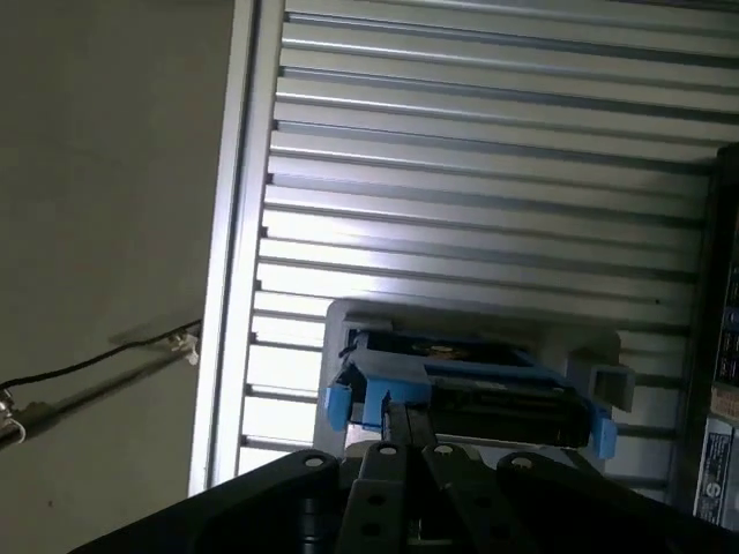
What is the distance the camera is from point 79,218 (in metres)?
1.13

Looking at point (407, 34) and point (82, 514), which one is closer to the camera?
point (407, 34)

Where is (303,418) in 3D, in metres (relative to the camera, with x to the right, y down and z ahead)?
(-0.052, 0.105, 0.341)

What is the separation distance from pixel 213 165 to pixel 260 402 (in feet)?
3.00

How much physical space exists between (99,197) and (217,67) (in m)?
0.44

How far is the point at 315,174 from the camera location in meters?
0.34

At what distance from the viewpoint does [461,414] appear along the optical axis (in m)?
0.18

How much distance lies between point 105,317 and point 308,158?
1032 millimetres

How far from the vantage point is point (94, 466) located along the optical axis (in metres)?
1.15

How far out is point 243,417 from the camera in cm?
34.3

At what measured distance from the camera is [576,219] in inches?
13.09

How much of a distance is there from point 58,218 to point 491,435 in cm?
129.0

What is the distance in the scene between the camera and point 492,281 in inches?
13.20

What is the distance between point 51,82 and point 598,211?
134.3 cm

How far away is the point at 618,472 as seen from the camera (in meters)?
0.34

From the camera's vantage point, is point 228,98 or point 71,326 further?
point 71,326

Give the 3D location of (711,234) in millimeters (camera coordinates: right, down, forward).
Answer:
(240, -32, 315)

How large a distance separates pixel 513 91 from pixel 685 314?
209mm

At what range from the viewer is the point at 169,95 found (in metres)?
1.12

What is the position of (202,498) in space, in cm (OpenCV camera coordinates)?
(-3.2, 4.2, 8.6)
